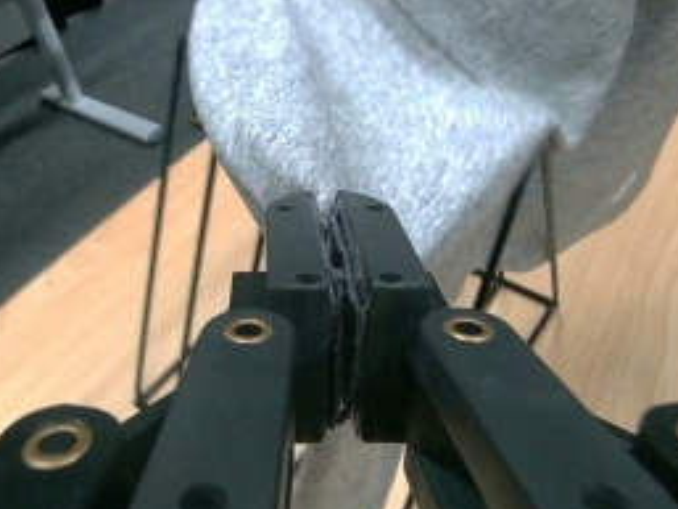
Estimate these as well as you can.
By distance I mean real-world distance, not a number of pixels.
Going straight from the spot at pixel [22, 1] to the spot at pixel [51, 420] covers 69 inches.
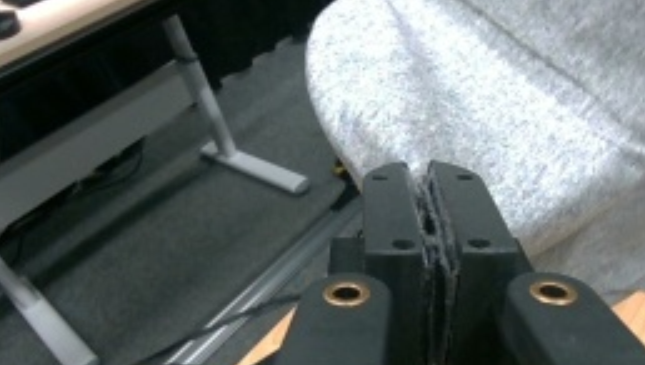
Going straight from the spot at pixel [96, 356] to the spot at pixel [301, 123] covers 42 inches.
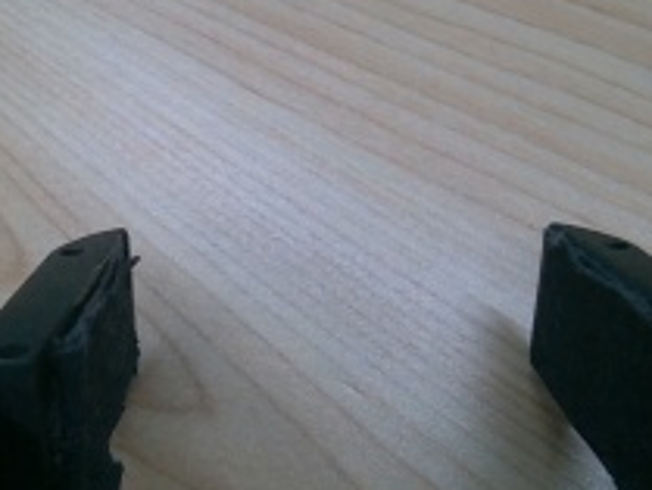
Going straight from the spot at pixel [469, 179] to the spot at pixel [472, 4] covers 2 inches.
